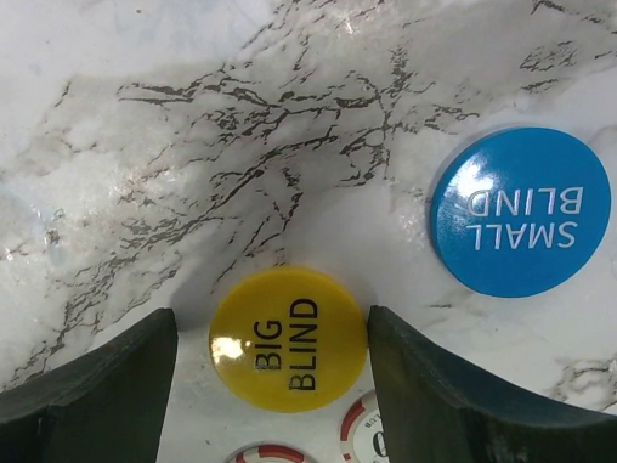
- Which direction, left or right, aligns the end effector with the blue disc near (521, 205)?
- The blue disc near (521, 205)? right.
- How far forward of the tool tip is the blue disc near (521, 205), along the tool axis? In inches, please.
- About 0.6 inches, forward only.
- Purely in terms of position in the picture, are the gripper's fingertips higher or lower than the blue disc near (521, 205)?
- The gripper's fingertips are lower in the picture.
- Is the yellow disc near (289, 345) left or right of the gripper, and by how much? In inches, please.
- About 0.2 inches right.
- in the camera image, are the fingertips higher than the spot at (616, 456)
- Yes.
